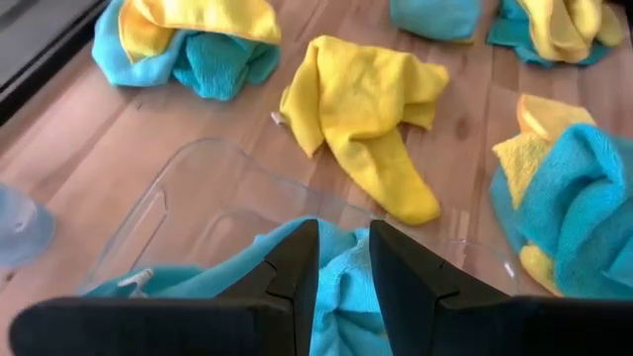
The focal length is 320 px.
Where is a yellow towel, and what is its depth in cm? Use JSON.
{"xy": [363, 88], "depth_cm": 36.3}
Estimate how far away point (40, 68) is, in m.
0.356
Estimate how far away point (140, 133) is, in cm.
34.7
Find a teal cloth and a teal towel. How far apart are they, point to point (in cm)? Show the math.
Teal cloth: at (572, 217), depth ~ 29.4 cm
Teal towel: at (442, 20), depth ~ 44.8 cm
Offset across the image ~ 26.7 cm
Depth offset = 44.8 - 29.4 = 15.4 cm
Straight-line distance = sqrt(offset across the image**2 + depth offset**2) = sqrt(26.7**2 + 15.4**2) = 30.8 cm
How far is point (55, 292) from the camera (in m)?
0.271
